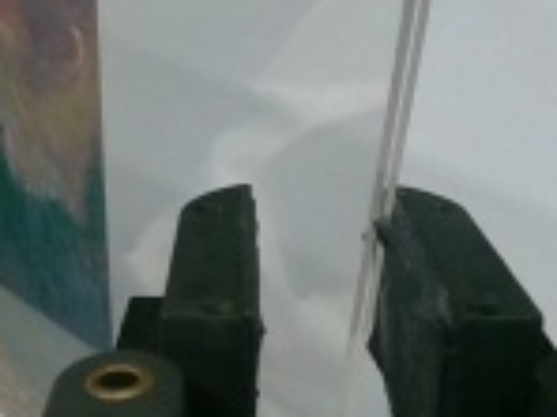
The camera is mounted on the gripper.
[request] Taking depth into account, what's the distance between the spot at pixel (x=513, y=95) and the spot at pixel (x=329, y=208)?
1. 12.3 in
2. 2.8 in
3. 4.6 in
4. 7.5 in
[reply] 1. 12.3 in
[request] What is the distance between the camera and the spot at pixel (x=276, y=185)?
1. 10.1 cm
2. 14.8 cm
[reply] 1. 10.1 cm
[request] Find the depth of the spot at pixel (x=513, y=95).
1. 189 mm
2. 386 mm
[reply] 2. 386 mm
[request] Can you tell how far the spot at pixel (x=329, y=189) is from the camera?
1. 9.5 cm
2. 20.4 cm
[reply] 1. 9.5 cm
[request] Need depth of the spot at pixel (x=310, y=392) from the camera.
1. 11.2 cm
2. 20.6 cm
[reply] 1. 11.2 cm
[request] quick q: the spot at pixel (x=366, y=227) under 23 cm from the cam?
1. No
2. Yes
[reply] 2. Yes
